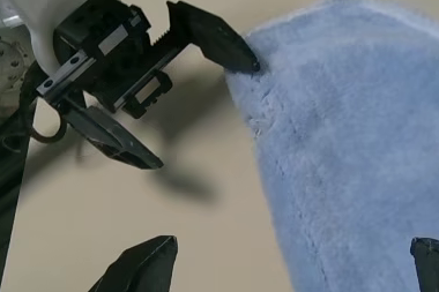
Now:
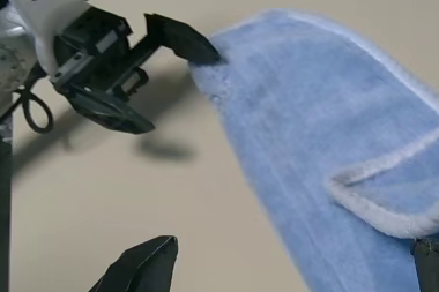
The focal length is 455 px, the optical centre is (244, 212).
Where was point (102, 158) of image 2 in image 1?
[111, 183]
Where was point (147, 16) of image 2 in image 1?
[170, 5]
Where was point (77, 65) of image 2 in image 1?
[74, 70]
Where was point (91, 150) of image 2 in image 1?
[104, 167]
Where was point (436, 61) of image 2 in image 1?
out of view
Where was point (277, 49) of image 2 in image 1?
[343, 54]
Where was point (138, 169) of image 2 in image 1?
[147, 206]
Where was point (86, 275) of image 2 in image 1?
out of view
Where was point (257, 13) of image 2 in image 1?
out of view
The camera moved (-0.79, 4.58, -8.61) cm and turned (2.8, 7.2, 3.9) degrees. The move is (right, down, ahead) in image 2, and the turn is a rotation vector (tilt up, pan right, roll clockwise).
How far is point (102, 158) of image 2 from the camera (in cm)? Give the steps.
Match in image 1: (111, 183)
Lens distortion: small
Without the rotation = (111, 183) rotated by (-2.8, -7.2, -3.9) degrees = (45, 216)
Shift in y = 216 - 158 = 58 px
Pixels from centre = 216 - 212 = 4 px
Depth = (focal length × move down - pixels from centre × move ahead) / shift = (455 × 4.58 - 4 × (-8.61)) / 58 = (2083.9 - (-34.44)) / 58 = 2118.34 / 58 = 36.5 cm
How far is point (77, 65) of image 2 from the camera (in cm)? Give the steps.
Match in image 1: (74, 70)
Lens distortion: small
Without the rotation = (74, 70) rotated by (-2.8, -7.2, -3.9) degrees = (-1, 101)
Shift in x = -1 - 77 = -78 px
Pixels from centre = -1 - 244 = -245 px
Depth = (focal length × move right - pixels from centre × move ahead) / shift = (455 × (-0.79) - (-245) × (-8.61)) / (-78) = (-359.45 - 2109.45) / (-78) = -2468.9 / (-78) = 31.7 cm
